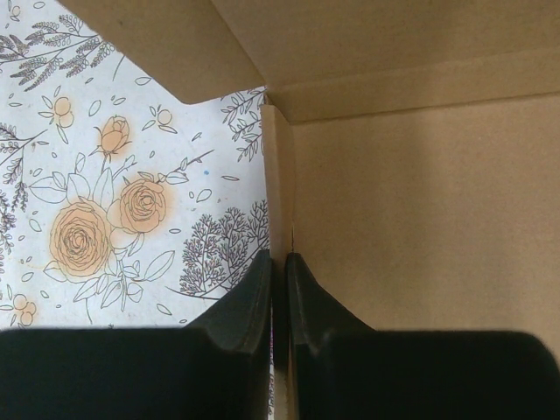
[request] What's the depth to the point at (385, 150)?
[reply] 0.15 metres.
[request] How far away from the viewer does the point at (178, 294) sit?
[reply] Estimated at 0.18 metres.
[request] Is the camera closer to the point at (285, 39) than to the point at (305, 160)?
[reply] yes
